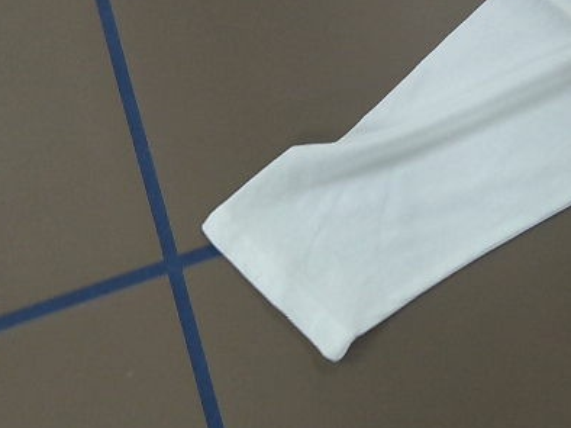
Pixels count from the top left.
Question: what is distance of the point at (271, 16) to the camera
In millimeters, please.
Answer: 497

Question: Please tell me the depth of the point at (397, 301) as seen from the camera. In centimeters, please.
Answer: 44.9

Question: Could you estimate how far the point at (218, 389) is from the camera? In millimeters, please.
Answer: 459

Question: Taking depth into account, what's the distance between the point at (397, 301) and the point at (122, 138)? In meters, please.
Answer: 0.227

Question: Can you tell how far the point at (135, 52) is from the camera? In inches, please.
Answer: 19.9

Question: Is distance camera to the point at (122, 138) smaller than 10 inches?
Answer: no

